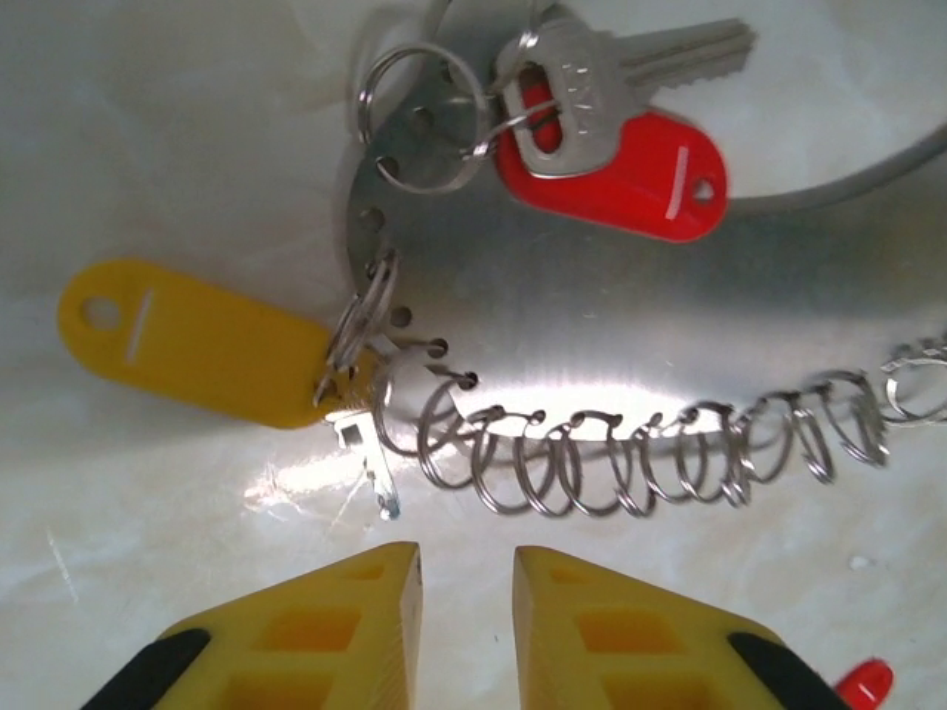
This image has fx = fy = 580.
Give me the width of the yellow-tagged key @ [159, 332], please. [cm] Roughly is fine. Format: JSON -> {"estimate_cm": 2}
